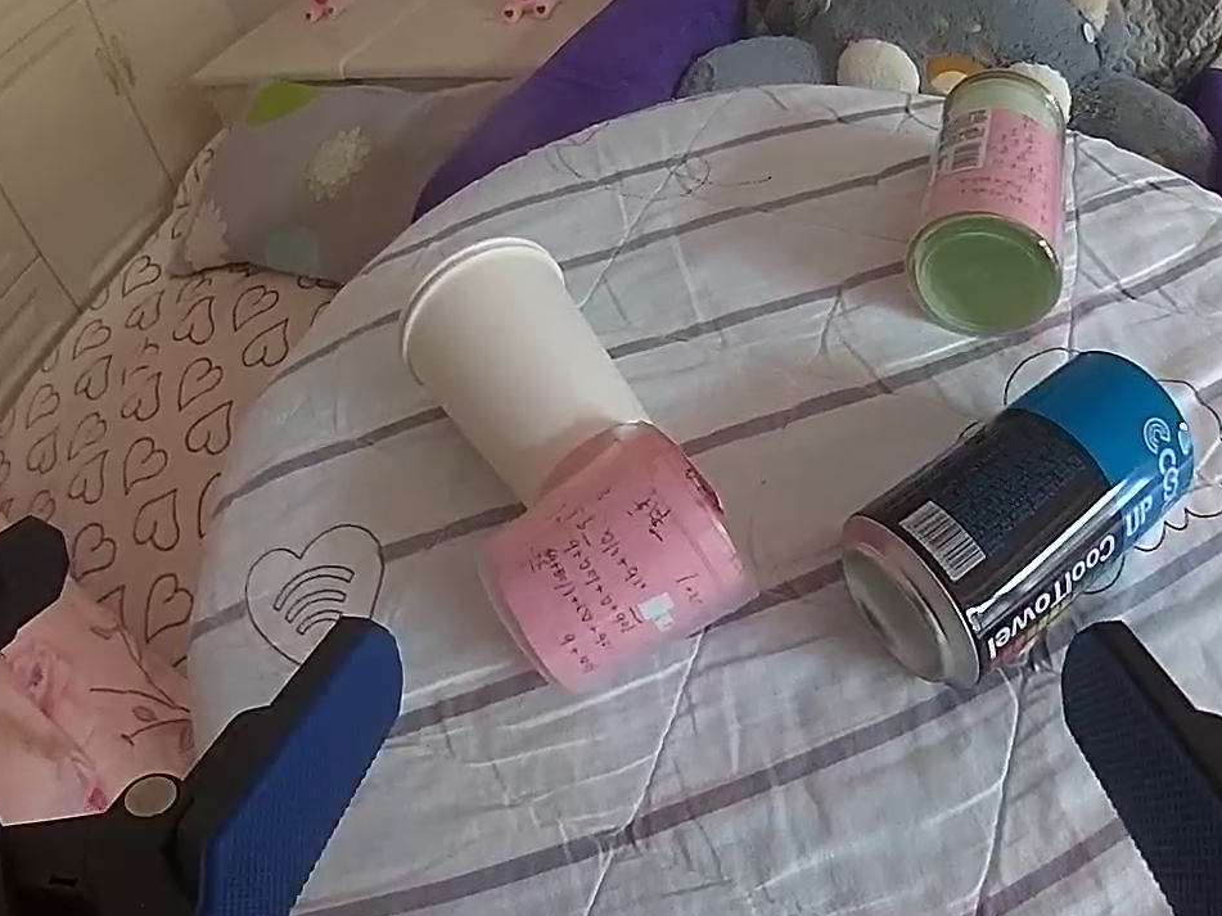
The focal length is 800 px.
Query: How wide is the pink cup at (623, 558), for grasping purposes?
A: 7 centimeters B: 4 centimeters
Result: A
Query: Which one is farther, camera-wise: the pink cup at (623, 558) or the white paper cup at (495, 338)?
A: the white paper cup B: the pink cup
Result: A
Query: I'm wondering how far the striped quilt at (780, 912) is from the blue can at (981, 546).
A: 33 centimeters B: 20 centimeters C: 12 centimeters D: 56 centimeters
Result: C
